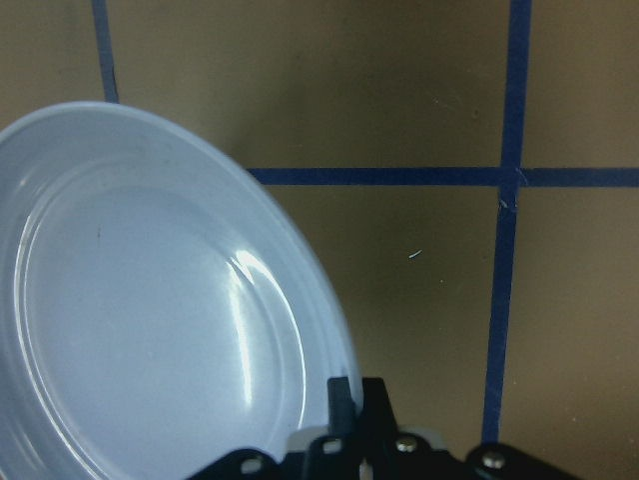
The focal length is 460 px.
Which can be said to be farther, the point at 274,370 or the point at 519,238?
the point at 519,238

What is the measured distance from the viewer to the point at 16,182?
0.602 ft

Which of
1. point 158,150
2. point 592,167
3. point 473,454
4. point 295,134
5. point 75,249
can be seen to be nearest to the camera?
point 473,454

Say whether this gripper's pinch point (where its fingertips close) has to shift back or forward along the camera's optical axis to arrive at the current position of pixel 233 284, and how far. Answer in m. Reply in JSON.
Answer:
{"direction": "forward", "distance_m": 0.024}

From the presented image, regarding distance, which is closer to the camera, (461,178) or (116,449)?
(116,449)

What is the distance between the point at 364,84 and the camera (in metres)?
0.253

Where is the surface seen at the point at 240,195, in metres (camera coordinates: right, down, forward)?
(-0.031, -0.017, 0.176)

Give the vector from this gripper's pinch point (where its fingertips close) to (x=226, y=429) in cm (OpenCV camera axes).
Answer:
(-5.2, 2.2, 3.6)

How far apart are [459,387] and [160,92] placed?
25.6 centimetres

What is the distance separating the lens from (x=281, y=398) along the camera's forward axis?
19.0 cm

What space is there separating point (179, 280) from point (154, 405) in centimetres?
5.9

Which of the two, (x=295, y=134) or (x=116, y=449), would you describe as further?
(x=295, y=134)

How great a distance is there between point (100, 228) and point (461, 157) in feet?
0.592

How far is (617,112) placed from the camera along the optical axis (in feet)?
0.742

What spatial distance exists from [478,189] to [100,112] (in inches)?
7.33

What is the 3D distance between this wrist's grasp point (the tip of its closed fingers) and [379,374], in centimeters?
13.8

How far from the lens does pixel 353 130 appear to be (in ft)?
0.854

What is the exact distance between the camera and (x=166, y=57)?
0.277m

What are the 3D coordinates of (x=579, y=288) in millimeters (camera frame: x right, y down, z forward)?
(140, 26, 251)

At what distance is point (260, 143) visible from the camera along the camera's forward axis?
0.906 feet

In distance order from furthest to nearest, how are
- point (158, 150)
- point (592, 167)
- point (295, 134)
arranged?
1. point (295, 134)
2. point (592, 167)
3. point (158, 150)

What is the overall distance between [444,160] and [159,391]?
0.182 m

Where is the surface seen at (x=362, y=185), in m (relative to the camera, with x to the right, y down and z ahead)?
(0.024, -0.031, 0.267)

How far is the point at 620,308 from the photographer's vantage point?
249mm

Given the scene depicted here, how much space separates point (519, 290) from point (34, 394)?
0.249 m

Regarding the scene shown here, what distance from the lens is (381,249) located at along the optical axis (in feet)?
0.896

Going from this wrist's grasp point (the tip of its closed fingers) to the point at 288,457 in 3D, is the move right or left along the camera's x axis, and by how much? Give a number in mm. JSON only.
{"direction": "left", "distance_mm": 20}
